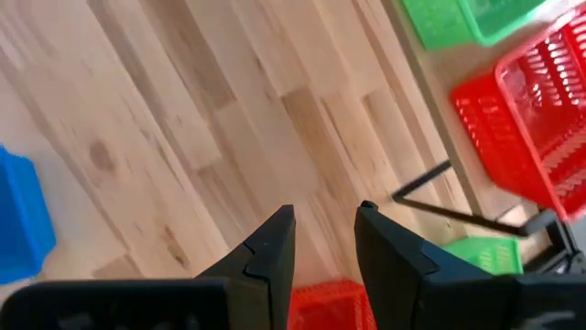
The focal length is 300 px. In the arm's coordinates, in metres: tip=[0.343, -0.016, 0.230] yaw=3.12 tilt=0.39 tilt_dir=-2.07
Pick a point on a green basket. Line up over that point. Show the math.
Green basket: pixel (491, 252)
Going straight down, the gripper lands at: (267, 179)
Offset right in the picture: about 0.297 m
Offset up in the picture: about -0.098 m
Picture right, in the arm's axes = (cos(yaw), sin(yaw)) = (cos(3.12), sin(3.12)) = (-1.000, 0.022)
Picture up, in the arm's axes = (-sin(yaw), cos(yaw)) = (-0.022, -1.000)
Move = offset right * picture right + offset up * picture up = 0.297 * (-1.000, 0.022) + (-0.098) * (-0.022, -1.000) = (-0.295, 0.105) m
New position = tip + move = (0.343, -0.016) + (-0.295, 0.105) = (0.048, 0.089) m
Distance to move = sqrt((-0.295)^2 + 0.105^2) = 0.313 m
Lined up before the move (within 0.02 m)? 0.313 >= 0.02, so no
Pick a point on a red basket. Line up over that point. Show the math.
Red basket: pixel (546, 136)
Going straight down, the gripper lands at: (267, 179)
Offset right in the picture: about 0.215 m
Offset up in the picture: about 0.044 m
Picture right, in the arm's axes = (cos(yaw), sin(yaw)) = (cos(3.12), sin(3.12)) = (-1.000, 0.022)
Picture up, in the arm's axes = (-sin(yaw), cos(yaw)) = (-0.022, -1.000)
Move = offset right * picture right + offset up * picture up = 0.215 * (-1.000, 0.022) + 0.044 * (-0.022, -1.000) = (-0.216, -0.039) m
New position = tip + move = (0.343, -0.016) + (-0.216, -0.039) = (0.127, -0.055) m
Distance to move = sqrt((-0.216)^2 + (-0.039)^2) = 0.219 m
Lined up before the move (within 0.02 m)? 0.219 >= 0.02, so no
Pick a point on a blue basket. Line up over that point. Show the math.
Blue basket: pixel (27, 234)
Going straight down, the gripper lands at: (267, 179)
Offset right in the picture: about -0.207 m
Offset up in the picture: about -0.041 m
Picture right, in the arm's axes = (cos(yaw), sin(yaw)) = (cos(3.12), sin(3.12)) = (-1.000, 0.022)
Picture up, in the arm's axes = (-sin(yaw), cos(yaw)) = (-0.022, -1.000)
Move = offset right * picture right + offset up * picture up = -0.207 * (-1.000, 0.022) + (-0.041) * (-0.022, -1.000) = (0.208, 0.036) m
New position = tip + move = (0.343, -0.016) + (0.208, 0.036) = (0.551, 0.020) m
Distance to move = sqrt(0.208^2 + 0.036^2) = 0.211 m
Lined up before the move (within 0.02 m)? 0.211 >= 0.02, so no
